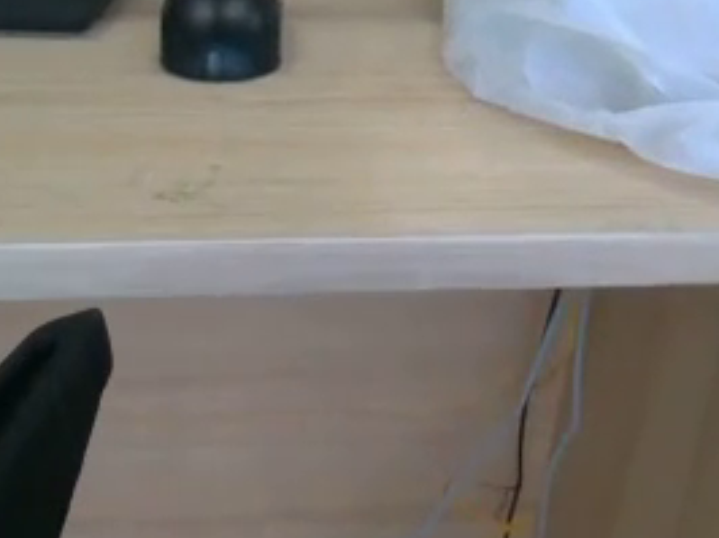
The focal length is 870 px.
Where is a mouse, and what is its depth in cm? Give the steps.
Location: (222, 4)
Endpoints: (164, 23), (280, 30)
Size in pixels = √((280 − 164)² + (30 − 23)²) = 116 px
Actual size ≈ 4.8 cm
Distance from the camera = focal length × actual size / size in pixels = 870 × 4.8 / 116 = 36.0 cm
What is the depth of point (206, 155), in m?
0.312
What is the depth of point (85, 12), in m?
0.406
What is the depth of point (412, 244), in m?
0.273
